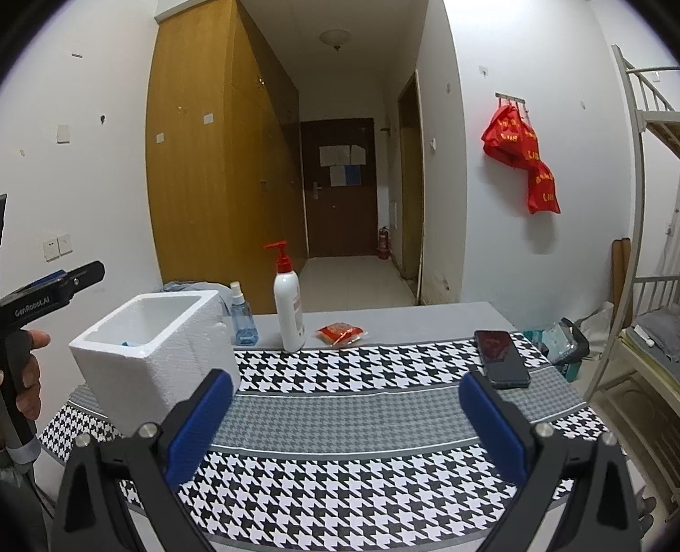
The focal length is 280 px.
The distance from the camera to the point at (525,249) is 131.3 centimetres.
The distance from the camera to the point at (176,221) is 143.9 centimetres.
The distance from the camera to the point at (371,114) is 344.4 centimetres.
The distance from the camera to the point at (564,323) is 130.8 centimetres.
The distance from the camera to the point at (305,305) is 253.9 centimetres.
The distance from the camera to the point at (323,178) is 377.4 centimetres.
